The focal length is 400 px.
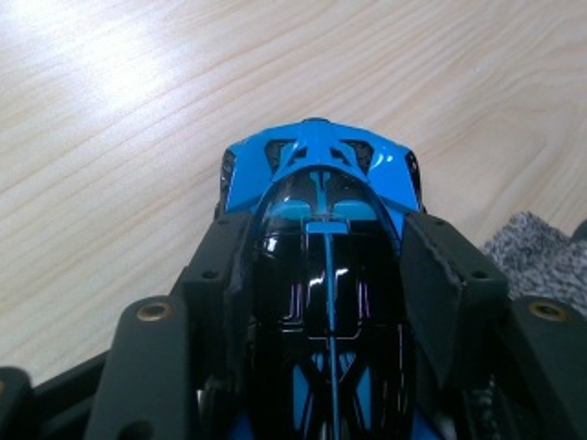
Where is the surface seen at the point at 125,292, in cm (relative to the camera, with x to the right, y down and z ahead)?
(-5.7, 2.4, 13.3)

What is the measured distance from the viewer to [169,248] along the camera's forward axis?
0.467 ft

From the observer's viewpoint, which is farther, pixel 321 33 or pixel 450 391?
pixel 321 33

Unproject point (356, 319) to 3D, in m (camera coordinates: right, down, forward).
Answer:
(0.013, 0.021, 0.084)

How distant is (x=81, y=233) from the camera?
14.4cm

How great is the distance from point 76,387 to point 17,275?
0.308 feet

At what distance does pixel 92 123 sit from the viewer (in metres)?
0.173

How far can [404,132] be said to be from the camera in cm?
17.7

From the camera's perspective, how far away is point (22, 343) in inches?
4.84

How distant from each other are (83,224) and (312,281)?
0.101 metres

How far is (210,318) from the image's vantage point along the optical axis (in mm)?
71

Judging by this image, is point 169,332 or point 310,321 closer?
point 169,332

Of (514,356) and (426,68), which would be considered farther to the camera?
(426,68)

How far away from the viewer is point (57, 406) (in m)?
0.061

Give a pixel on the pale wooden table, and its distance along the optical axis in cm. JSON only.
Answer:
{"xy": [66, 138], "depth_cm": 16.8}

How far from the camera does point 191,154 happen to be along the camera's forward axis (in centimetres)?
16.5

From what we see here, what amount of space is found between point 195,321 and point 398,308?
44mm

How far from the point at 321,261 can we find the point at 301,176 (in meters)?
0.035
